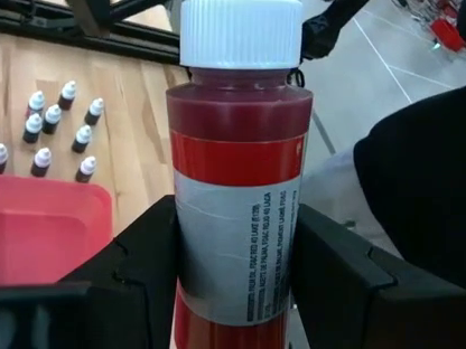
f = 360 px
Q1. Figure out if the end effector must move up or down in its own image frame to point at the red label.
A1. up

